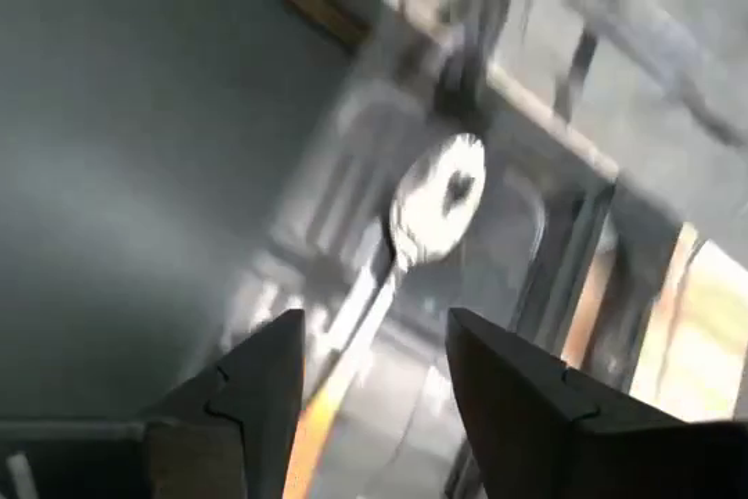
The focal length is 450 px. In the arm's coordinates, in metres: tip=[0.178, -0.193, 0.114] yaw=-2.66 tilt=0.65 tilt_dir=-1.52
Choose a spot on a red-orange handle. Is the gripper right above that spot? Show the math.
Red-orange handle: at (313, 435)
Where the gripper would land: (281, 341)
Error right in the image ≈ 0.017 m
Error up in the image ≈ -0.045 m
Image right, in the arm's axes = (cos(yaw), sin(yaw)) = (cos(-2.66), sin(-2.66)) = (-0.886, -0.463)
Image up, in the arm's axes = (-sin(yaw), cos(yaw)) = (0.463, -0.886)
Move = error right · image right + error up · image up = 0.017 · (-0.886, -0.463) + (-0.045) · (0.463, -0.886) = (-0.036, 0.032) m
Target = tip + move = (0.178, -0.193) + (-0.036, 0.032) = (0.142, -0.161) m
Length of the move = √((-0.036)² + 0.032²) = 0.048 m
Lined up (within 0.02 m)? 0.048 ≥ 0.02, so no
